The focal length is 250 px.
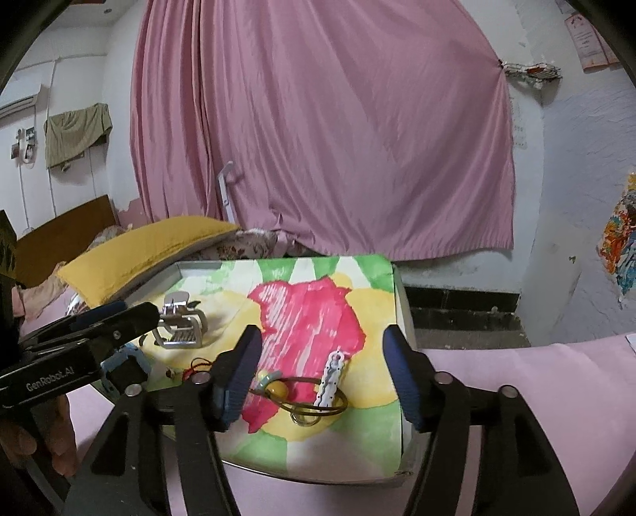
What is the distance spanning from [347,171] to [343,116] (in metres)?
0.269

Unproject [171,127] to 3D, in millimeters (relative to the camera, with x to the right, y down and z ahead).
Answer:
(-990, -937, 1201)

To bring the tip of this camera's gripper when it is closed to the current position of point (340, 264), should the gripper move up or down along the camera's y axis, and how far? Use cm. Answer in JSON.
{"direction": "up", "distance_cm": 4.1}

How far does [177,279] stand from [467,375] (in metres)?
0.414

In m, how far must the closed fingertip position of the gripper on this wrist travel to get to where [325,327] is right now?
0.118

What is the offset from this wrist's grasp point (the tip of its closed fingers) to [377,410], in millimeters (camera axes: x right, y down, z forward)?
(41, 66, 22)

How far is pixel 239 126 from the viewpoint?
3.719 feet

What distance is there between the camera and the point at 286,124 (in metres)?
1.056

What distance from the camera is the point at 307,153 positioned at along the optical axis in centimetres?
110.2

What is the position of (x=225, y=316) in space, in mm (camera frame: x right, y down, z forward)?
(-113, 58, 271)

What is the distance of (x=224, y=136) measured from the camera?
3.884 feet

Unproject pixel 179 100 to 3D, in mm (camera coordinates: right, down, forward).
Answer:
(-853, -1019, 1036)

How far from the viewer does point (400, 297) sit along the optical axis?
0.245 m

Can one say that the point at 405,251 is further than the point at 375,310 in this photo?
Yes

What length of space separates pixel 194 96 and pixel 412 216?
1.390 metres

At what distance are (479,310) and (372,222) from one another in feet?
2.799

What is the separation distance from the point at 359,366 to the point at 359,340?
33 millimetres

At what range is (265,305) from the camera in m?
0.286

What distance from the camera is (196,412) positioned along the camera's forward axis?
0.056 m

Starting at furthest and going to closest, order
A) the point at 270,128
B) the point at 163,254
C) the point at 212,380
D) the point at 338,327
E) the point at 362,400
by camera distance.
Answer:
the point at 270,128 > the point at 163,254 > the point at 338,327 > the point at 362,400 > the point at 212,380

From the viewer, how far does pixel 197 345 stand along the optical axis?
0.722 feet

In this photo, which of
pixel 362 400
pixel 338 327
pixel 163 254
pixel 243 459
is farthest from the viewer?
pixel 163 254

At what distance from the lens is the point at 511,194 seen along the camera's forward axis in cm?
87.1

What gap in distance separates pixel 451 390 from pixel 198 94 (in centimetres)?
159.9

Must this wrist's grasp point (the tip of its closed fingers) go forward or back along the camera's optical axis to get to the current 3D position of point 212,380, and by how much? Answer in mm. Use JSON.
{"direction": "back", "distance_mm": 58}

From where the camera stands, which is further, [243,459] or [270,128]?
[270,128]

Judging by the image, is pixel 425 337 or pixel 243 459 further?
pixel 425 337
